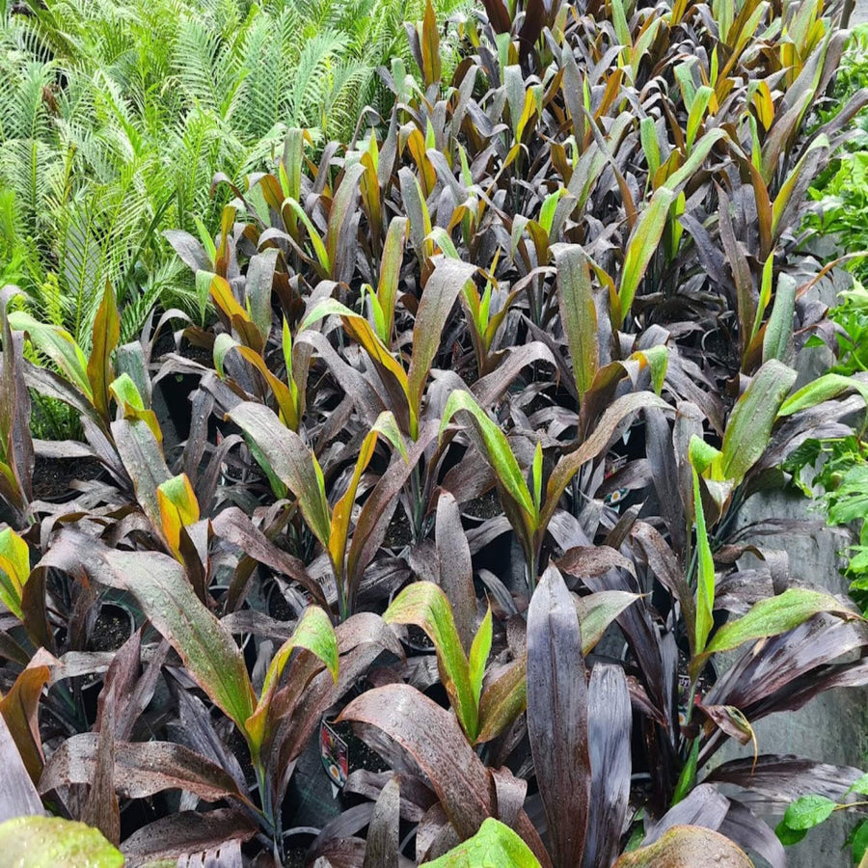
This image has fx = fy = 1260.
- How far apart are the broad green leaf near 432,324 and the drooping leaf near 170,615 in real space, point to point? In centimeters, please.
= 73.1
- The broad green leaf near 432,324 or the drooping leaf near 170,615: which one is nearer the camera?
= drooping leaf
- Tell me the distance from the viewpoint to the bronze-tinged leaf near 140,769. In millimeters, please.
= 1639
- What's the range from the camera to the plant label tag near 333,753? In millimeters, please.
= 1880
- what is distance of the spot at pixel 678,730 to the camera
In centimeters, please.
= 189.7
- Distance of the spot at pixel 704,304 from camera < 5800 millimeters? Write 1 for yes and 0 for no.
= 1
